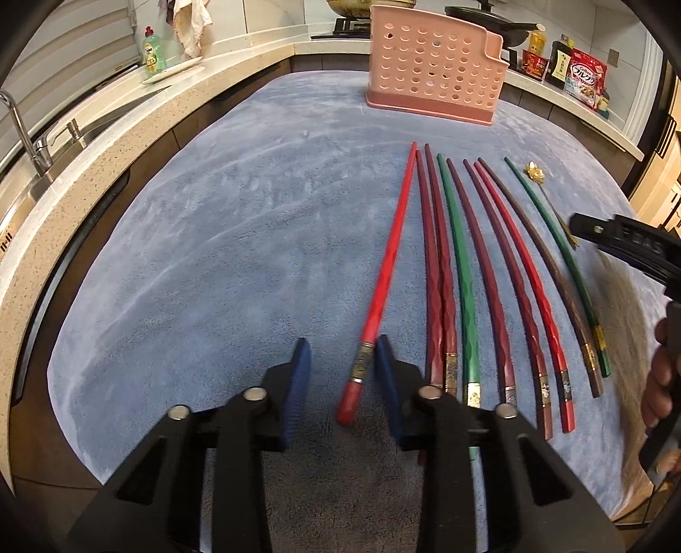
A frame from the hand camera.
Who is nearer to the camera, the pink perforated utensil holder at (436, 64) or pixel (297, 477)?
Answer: Pixel (297, 477).
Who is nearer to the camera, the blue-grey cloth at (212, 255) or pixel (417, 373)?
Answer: Pixel (417, 373).
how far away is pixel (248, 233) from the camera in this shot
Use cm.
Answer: 16.4 centimetres.
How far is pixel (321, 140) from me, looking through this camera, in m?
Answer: 0.230 metres.
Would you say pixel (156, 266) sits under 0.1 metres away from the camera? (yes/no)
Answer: No.
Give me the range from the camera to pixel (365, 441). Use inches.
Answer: 3.9 inches.
